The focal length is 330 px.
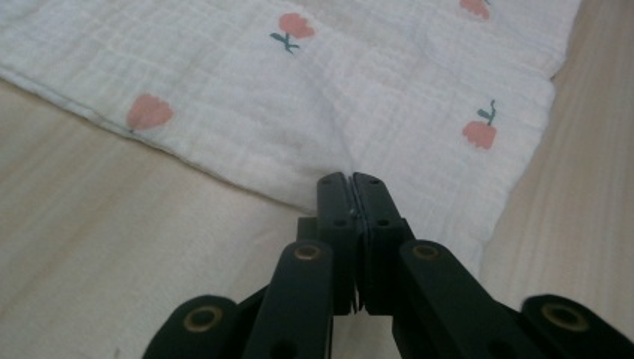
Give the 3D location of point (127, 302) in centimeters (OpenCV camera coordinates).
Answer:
(-5.5, 3.6, 9.3)

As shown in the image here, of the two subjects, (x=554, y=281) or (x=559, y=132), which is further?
(x=559, y=132)

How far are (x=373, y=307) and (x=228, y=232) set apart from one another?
53mm

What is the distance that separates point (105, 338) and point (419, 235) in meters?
0.094

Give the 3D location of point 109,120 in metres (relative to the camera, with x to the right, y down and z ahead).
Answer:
(-0.073, -0.021, 0.114)

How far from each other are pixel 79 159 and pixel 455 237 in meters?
0.129

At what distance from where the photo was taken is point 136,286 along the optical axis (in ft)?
0.313

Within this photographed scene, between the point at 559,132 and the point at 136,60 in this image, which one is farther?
the point at 559,132

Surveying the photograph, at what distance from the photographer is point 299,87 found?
12.0cm

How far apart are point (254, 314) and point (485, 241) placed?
0.095 metres

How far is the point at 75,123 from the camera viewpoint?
111 millimetres

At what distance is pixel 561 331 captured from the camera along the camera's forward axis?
0.053 metres

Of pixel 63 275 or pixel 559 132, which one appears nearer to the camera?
pixel 63 275

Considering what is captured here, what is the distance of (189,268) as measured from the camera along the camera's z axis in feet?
0.329

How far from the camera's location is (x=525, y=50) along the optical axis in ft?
0.575

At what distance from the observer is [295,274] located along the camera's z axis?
0.065 meters

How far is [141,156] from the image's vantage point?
0.365 ft

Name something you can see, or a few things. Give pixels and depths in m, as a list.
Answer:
- cloth (374, 90): 0.137 m
